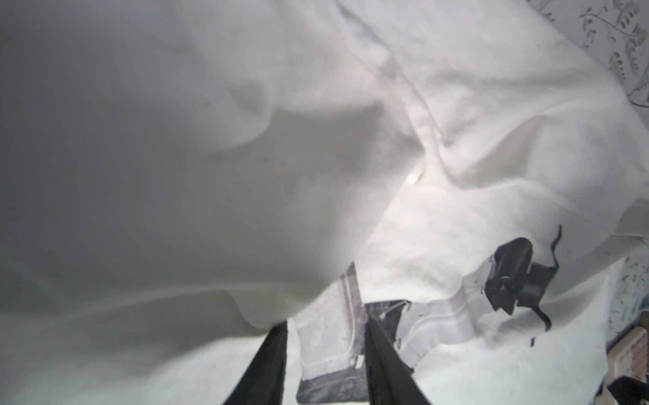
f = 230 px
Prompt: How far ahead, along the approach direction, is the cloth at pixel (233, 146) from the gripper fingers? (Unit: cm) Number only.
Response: 2.5

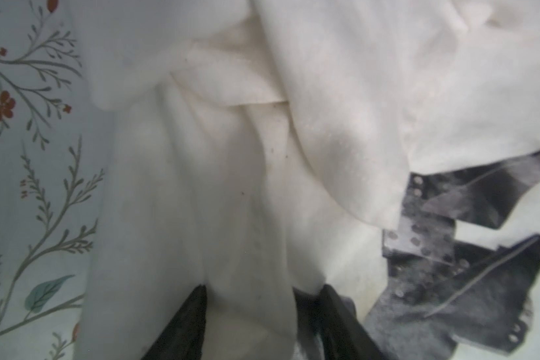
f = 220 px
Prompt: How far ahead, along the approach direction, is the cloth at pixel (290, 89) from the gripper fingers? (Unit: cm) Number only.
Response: 2.2

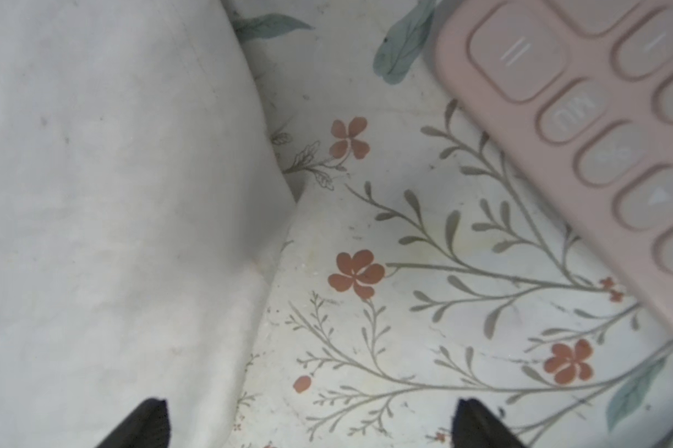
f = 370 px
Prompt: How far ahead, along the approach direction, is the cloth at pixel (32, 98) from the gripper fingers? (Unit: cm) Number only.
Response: 8.9

